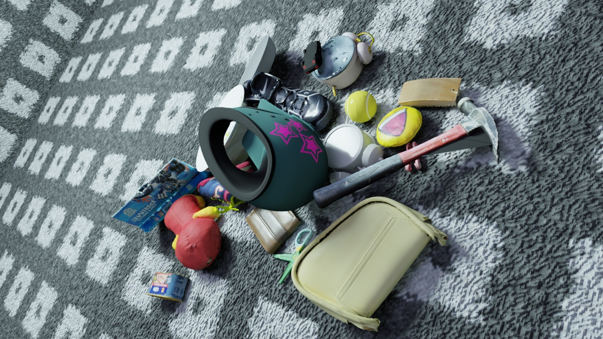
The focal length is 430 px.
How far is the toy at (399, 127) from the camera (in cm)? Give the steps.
Edge pixels: (377, 125), (421, 125)
Actual size across the view ≈ 8.4 cm
Size in pixels = 421 − 377 = 44 px
Depth = focal length × actual size ÷ size in pixels = 430 × 8.4 ÷ 44 = 82.1 cm
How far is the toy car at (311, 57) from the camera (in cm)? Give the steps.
Edge pixels: (311, 42), (312, 71)
Actual size across the view ≈ 6.6 cm
Size in pixels = √((312 − 311)² + (71 − 42)²) = 29 px
Depth = focal length × actual size ÷ size in pixels = 430 × 6.6 ÷ 29 = 97.9 cm
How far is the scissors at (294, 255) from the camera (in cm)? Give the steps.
Edge pixels: (312, 229), (278, 283)
Actual size across the view ≈ 12.7 cm
Size in pixels = √((312 − 278)² + (283 − 229)²) = 64 px
Depth = focal length × actual size ÷ size in pixels = 430 × 12.7 ÷ 64 = 85.3 cm
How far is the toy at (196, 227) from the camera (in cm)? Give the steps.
Edge pixels: (180, 197), (207, 267)
Actual size across the view ≈ 17.9 cm
Size in pixels = √((207 − 180)² + (267 − 197)²) = 75 px
Depth = focal length × actual size ÷ size in pixels = 430 × 17.9 ÷ 75 = 102.6 cm
